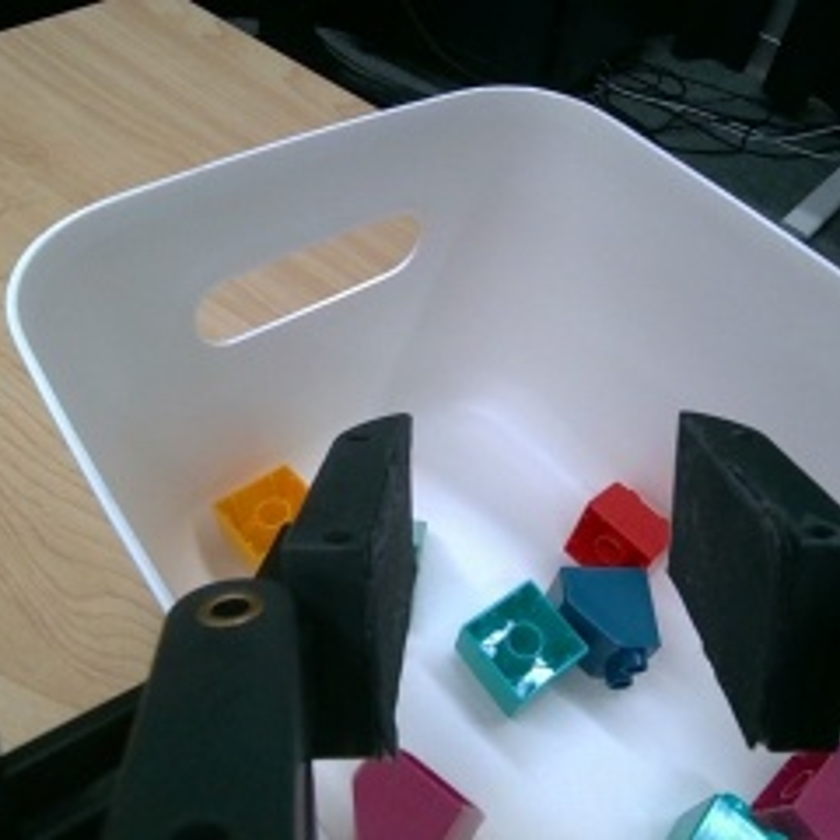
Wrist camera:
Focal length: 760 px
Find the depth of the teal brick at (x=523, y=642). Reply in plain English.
From the lens, the teal brick at (x=523, y=642) is about 25.6 cm away.

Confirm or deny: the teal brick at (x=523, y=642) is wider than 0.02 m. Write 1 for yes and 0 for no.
1

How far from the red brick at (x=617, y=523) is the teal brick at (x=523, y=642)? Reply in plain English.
As the crow flies, the teal brick at (x=523, y=642) to the red brick at (x=617, y=523) is 5.5 cm.

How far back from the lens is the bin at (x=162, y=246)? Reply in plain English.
The z-distance from the camera to the bin at (x=162, y=246) is 19.4 cm.

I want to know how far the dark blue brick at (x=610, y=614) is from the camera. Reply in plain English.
The camera is separated from the dark blue brick at (x=610, y=614) by 25.3 cm.

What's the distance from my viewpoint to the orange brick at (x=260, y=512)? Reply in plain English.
The depth of the orange brick at (x=260, y=512) is 26.9 cm.

